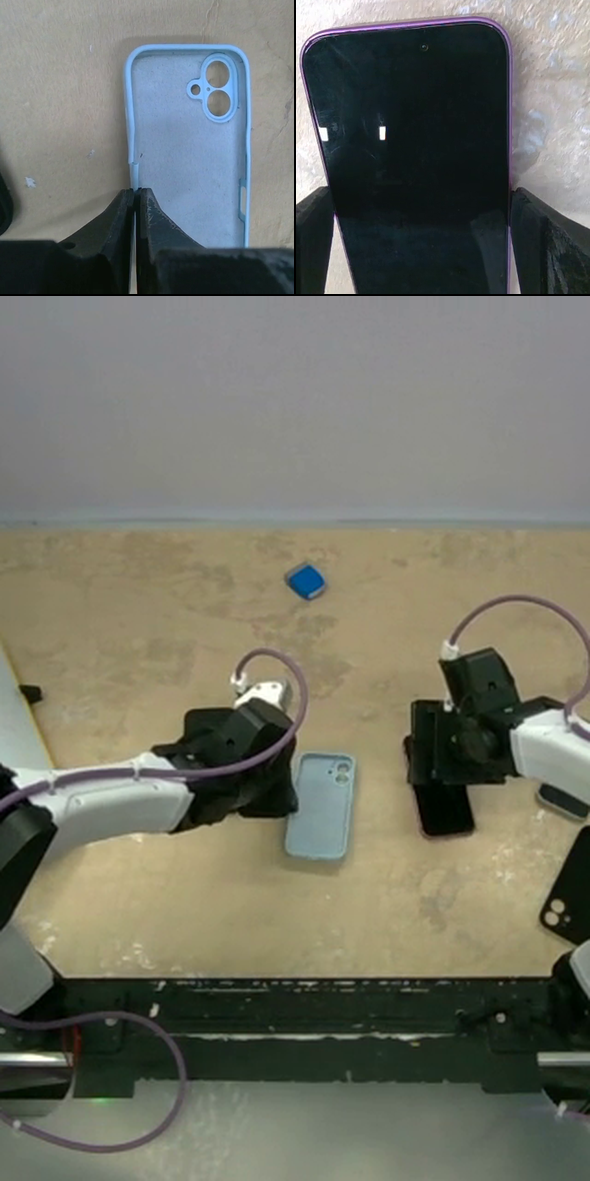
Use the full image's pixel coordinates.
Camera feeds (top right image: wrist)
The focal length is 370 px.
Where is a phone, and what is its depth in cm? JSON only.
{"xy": [417, 160], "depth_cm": 13.5}
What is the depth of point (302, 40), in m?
0.136
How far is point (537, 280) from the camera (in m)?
0.111
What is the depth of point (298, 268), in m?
0.102
